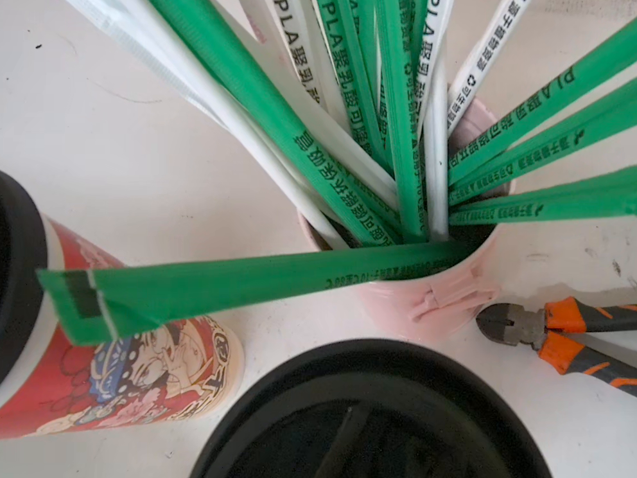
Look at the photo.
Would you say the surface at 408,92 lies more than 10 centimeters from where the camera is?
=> yep
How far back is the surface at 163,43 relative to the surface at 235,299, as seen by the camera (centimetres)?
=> 2.3 centimeters
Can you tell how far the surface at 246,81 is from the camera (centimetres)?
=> 14.4 centimeters
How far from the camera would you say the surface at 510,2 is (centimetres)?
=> 14.7 centimeters
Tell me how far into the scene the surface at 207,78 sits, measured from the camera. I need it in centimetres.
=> 14.2 centimeters
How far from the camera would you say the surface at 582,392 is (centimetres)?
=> 22.5 centimeters
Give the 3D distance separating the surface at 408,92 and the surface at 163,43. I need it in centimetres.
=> 8.6 centimeters
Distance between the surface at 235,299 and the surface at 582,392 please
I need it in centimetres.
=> 22.2 centimeters
